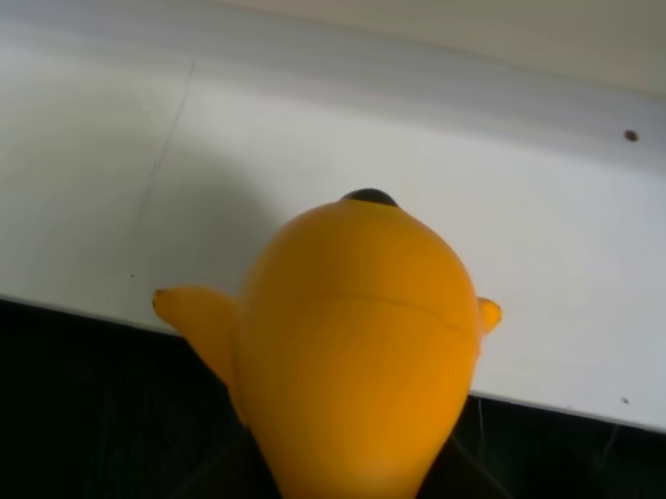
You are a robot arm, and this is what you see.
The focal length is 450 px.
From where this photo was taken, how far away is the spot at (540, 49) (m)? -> approximately 0.266 m
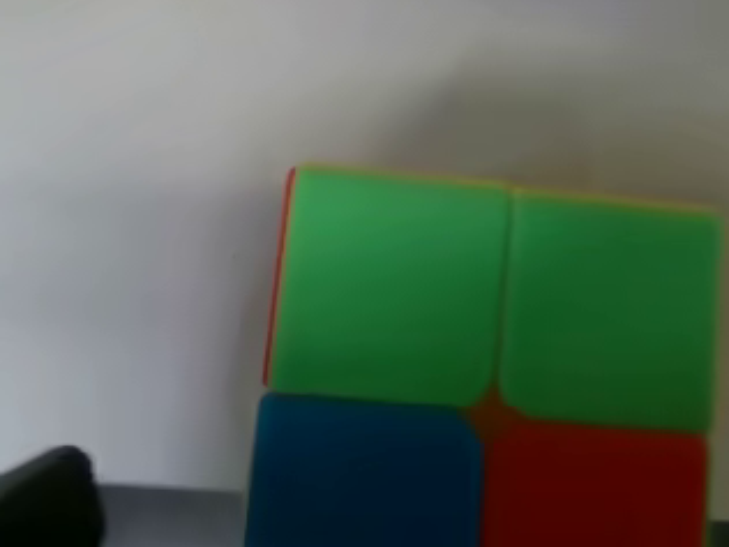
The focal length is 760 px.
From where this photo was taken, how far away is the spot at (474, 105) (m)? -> approximately 0.140 m
